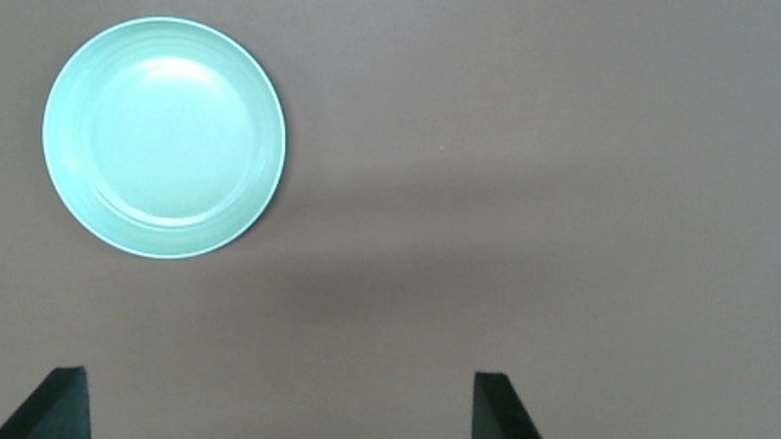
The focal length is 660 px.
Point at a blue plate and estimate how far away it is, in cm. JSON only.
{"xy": [162, 112], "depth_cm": 55.2}
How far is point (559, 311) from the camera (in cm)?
57.0
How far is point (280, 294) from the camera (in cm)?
57.3
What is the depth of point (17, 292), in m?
0.578
